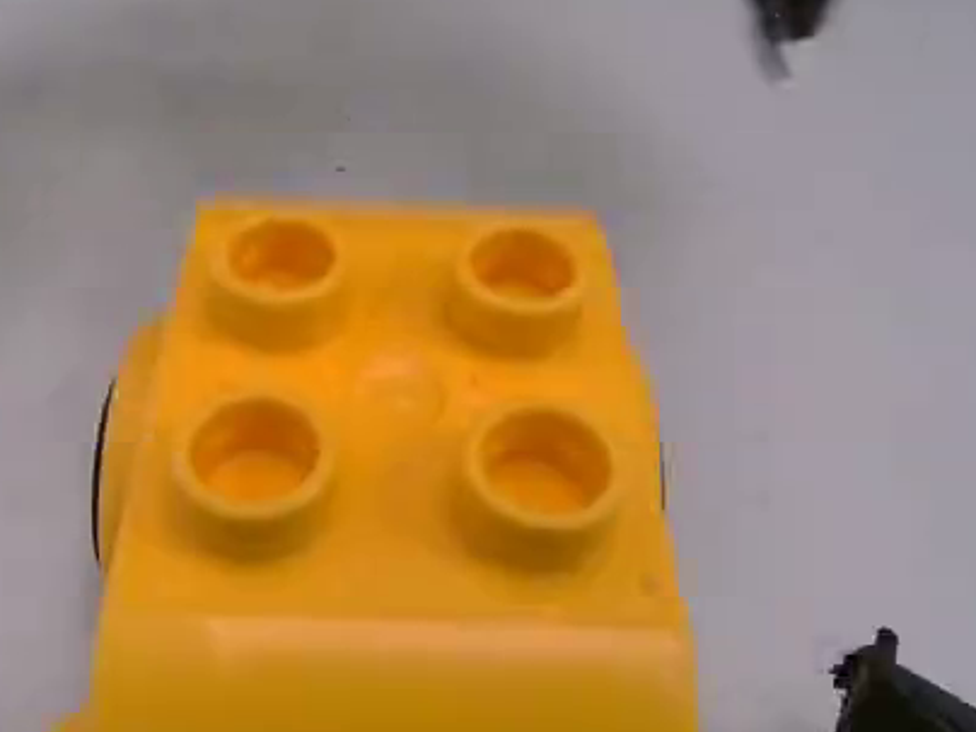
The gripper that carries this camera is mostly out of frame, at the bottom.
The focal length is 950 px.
[request] Which direction along each gripper axis, and how far, to get the fingertips on the yellow block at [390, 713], in centimeters? Leave out the unit. Use signs: + is right and up and forward.
[reply] (+0.1, +2.6, -2.4)
